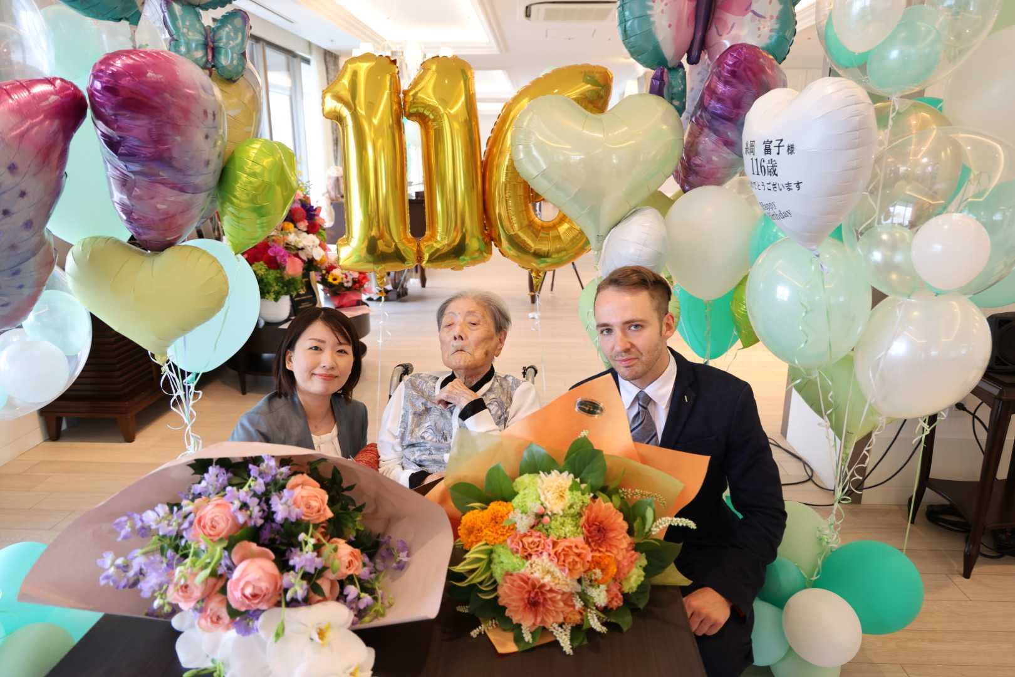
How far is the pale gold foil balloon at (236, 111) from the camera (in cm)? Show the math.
Opposite edges: (214, 74), (227, 159)
True size ≈ 20.0 cm
Size in pixels = √((227 - 214)² + (159 - 74)²) = 86 px
Focal length ≈ 700 px
Distance from the camera = focal length × true size / size in pixels = 700 × 20.0 / 86 = 162.8 cm
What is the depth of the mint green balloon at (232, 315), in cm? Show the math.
Opposite edges: (223, 242), (203, 373)
True size ≈ 36.5 cm
Size in pixels = √((223 - 203)² + (373 - 242)²) = 133 px
Distance from the camera = focal length × true size / size in pixels = 700 × 36.5 / 133 = 192.1 cm
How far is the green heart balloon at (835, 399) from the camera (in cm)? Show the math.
Opposite edges: (821, 367), (854, 444)
True size ≈ 22.0 cm
Size in pixels = √((854 - 821)² + (444 - 367)²) = 84 px
Distance from the camera = focal length × true size / size in pixels = 700 × 22.0 / 84 = 183.3 cm
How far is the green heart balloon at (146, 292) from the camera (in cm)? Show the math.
Opposite edges: (85, 238), (203, 323)
True size ≈ 30.1 cm
Size in pixels = √((203 - 85)² + (323 - 238)²) = 145 px
Distance from the camera = focal length × true size / size in pixels = 700 × 30.1 / 145 = 145.3 cm
